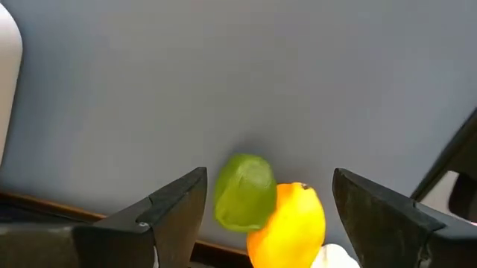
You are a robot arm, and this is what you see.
(1) wrist cam says up or down from the gripper's centerline for the lemon at <289, 225>?
A: down B: up
Solution: A
(2) How far to the left or right of where the gripper is pointing is the lemon at <289, 225>?
A: right by 2.4 centimeters B: left by 2.4 centimeters
Solution: A
(3) how much further forward from the fingertips to the lemon at <289, 225>
A: 4.2 centimeters B: 3.0 centimeters
Solution: A
